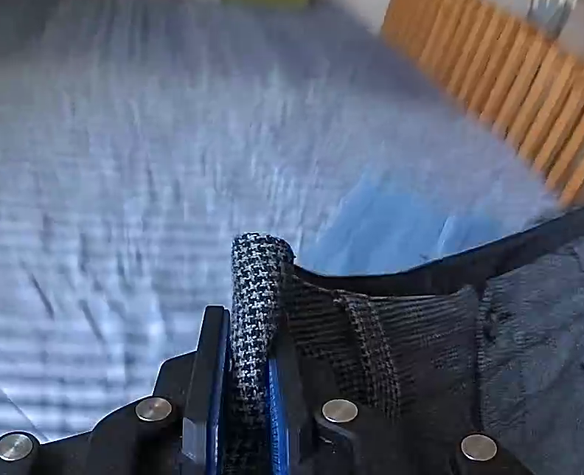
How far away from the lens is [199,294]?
0.423 meters

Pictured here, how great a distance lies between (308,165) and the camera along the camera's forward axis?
2.126 feet

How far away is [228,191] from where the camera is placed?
54.7 cm

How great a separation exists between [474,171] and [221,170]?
0.513m

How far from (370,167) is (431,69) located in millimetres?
736

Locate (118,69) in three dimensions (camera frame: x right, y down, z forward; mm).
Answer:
(-295, -286, 701)

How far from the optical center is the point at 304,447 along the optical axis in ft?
0.241

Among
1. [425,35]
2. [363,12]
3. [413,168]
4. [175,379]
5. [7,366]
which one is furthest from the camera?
[363,12]

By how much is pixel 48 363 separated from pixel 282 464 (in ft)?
1.048

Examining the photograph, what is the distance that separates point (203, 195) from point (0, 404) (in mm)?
329

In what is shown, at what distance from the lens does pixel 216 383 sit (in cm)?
8.8

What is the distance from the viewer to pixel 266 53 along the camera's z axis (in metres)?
0.953

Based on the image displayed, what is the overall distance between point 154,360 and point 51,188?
0.786 feet

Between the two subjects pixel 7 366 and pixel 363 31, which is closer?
pixel 7 366

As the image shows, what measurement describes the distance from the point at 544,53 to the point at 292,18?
74.2 centimetres

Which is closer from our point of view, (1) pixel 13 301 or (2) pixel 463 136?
(1) pixel 13 301

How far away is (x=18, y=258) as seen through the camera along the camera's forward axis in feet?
1.235

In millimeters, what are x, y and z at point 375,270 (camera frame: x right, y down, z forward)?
(97, 39, 521)

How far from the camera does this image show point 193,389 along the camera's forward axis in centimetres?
8.4

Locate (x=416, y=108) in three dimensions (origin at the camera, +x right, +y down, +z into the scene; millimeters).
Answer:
(287, -283, 973)

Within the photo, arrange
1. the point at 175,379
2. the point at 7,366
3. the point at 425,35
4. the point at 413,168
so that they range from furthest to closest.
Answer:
1. the point at 425,35
2. the point at 413,168
3. the point at 7,366
4. the point at 175,379

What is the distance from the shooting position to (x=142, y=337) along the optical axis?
1.215ft
